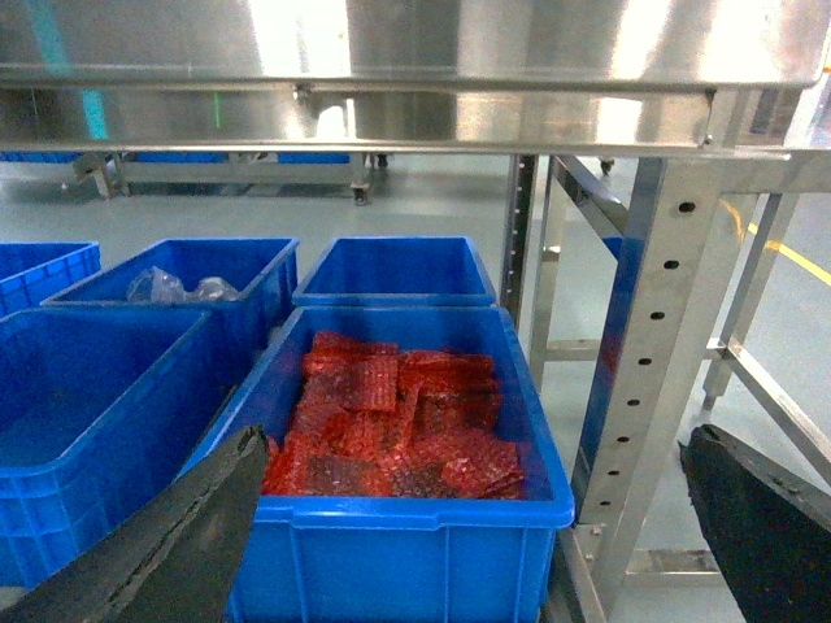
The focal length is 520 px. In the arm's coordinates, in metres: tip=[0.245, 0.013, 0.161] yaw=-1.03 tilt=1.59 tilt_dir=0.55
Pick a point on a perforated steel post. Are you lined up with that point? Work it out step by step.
Perforated steel post: at (636, 365)
Spot straight below the gripper: below the image
Offset right in the image ≈ 0.181 m
Offset up in the image ≈ 0.329 m
Image right, in the arm's axes = (cos(yaw), sin(yaw)) = (cos(-1.03), sin(-1.03)) = (0.515, -0.857)
Image up, in the arm's axes = (-sin(yaw), cos(yaw)) = (0.857, 0.515)
Move = offset right × image right + offset up × image up = 0.181 × (0.515, -0.857) + 0.329 × (0.857, 0.515) = (0.375, 0.014) m
New position = tip + move = (0.245, 0.013) + (0.375, 0.014) = (0.620, 0.027) m
Length of the move = √(0.375² + 0.014²) = 0.375 m
Lined up (within 0.02 m)? 0.375 ≥ 0.02, so no
